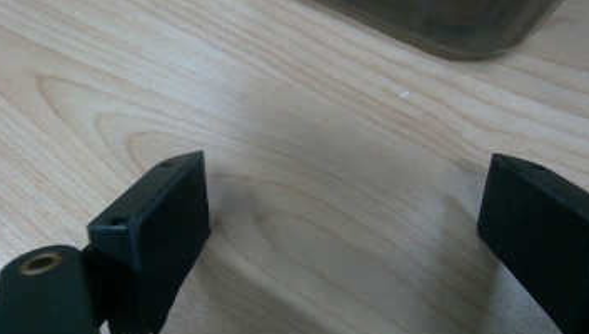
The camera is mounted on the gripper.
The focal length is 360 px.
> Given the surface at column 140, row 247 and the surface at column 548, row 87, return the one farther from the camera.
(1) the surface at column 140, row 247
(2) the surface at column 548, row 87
(2) the surface at column 548, row 87
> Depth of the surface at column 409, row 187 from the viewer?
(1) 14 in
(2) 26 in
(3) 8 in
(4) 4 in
(4) 4 in
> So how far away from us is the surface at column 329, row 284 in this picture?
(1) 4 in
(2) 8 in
(1) 4 in
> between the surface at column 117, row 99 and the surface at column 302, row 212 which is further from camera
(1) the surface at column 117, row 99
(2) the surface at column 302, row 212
(1) the surface at column 117, row 99
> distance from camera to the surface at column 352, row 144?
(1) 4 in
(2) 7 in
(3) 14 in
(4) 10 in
(1) 4 in
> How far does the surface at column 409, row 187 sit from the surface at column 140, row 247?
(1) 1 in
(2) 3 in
(2) 3 in
